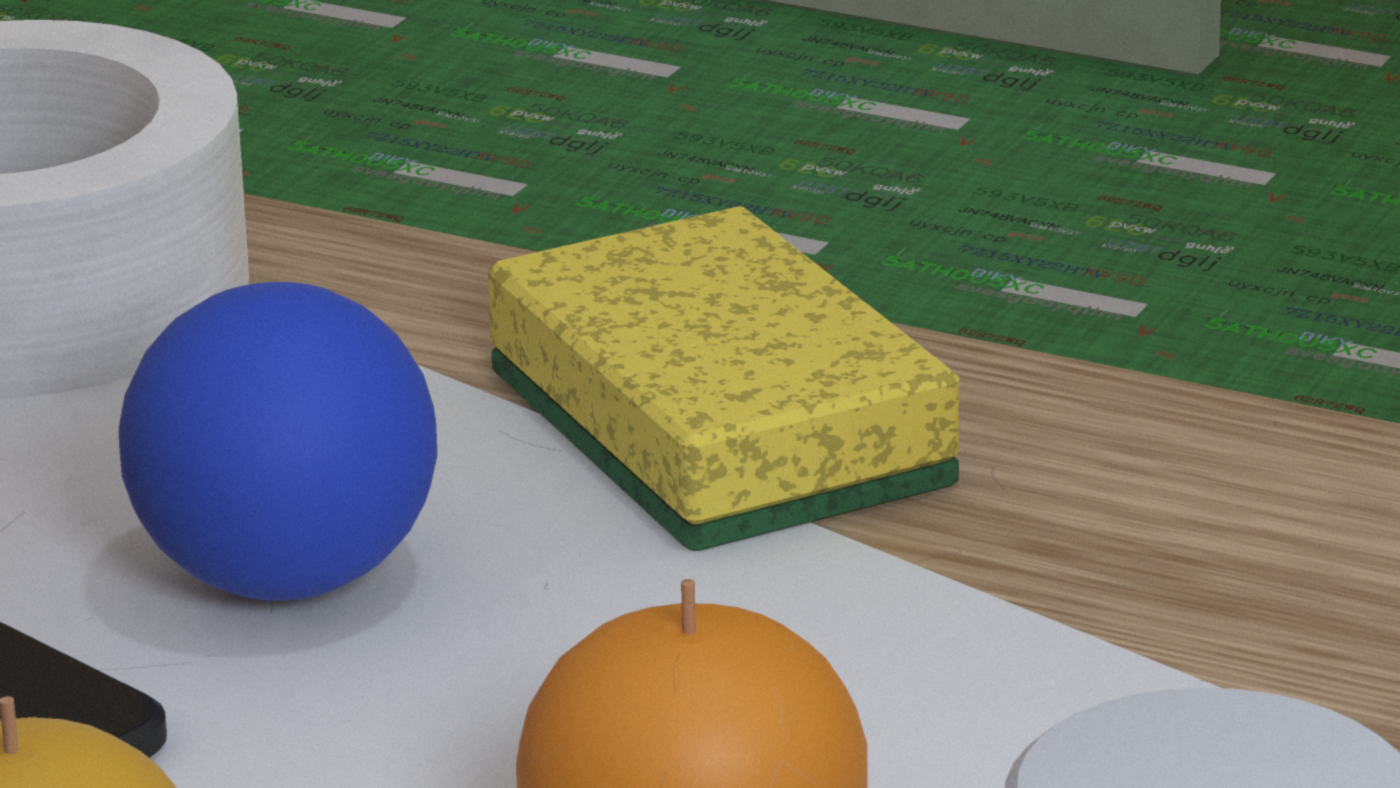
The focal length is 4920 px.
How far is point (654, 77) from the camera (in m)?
2.88
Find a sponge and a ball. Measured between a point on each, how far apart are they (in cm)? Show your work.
Sponge: at (723, 377), depth: about 106.8 cm
Ball: at (277, 441), depth: about 99.9 cm
Difference in the image plane: about 9.2 cm
Depth difference = 106.8 - 99.9 = 6.9 cm
Total distance = sqrt(difference in the image plane^2 + depth difference^2) = sqrt(9.2^2 + 6.9^2) = 11.5 cm
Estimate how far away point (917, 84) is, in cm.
286.2
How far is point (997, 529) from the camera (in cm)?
106.2
